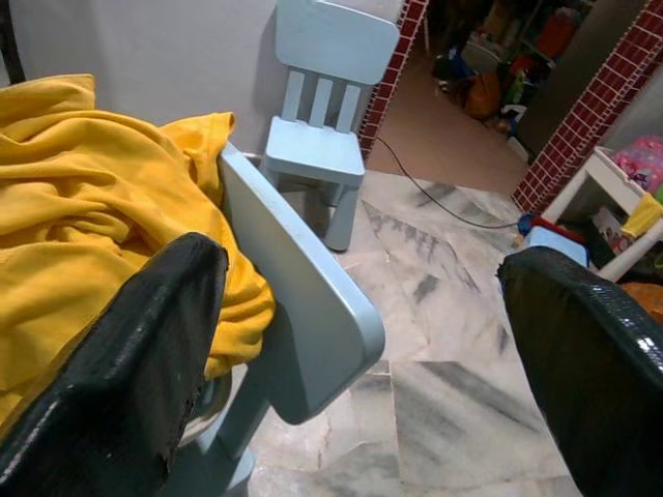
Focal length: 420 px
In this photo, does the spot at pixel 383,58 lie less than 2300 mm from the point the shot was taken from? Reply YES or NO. YES.
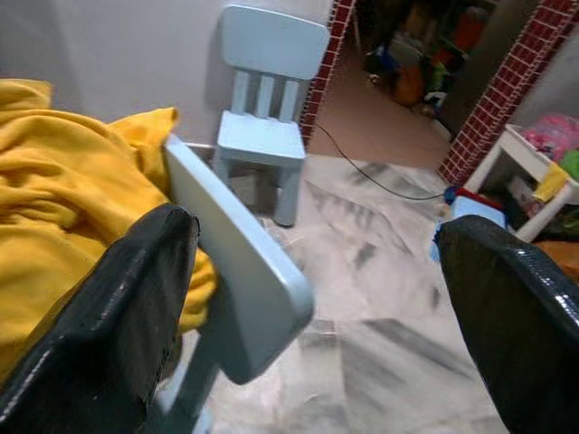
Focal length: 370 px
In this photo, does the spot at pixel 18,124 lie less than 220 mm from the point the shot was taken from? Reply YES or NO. NO.
